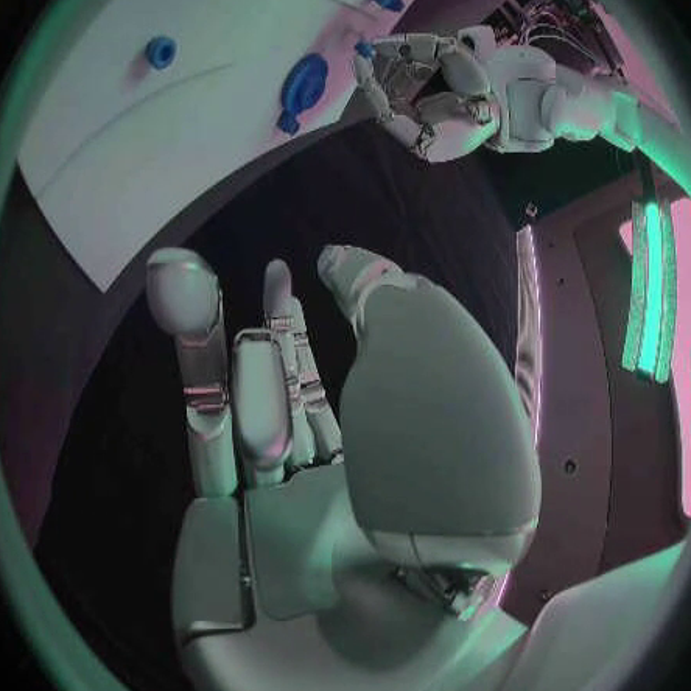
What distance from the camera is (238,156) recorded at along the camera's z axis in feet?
0.563

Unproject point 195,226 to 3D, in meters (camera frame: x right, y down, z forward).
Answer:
(-0.174, -0.109, 0.192)

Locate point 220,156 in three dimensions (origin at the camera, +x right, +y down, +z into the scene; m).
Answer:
(-0.121, -0.143, 0.148)

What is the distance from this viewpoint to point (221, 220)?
21.4cm

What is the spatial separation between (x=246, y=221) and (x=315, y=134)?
0.187 meters

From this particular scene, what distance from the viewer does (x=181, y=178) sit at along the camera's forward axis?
0.406 ft

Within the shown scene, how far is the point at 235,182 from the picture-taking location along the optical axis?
0.713 ft

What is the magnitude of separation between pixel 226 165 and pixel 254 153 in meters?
0.041

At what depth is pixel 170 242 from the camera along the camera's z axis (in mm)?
167

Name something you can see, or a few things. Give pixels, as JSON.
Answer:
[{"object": "task board", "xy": [154, 140]}]

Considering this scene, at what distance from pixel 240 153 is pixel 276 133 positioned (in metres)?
0.053

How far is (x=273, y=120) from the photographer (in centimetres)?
17.0

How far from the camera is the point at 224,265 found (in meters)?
0.223

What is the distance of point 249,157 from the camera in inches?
7.47
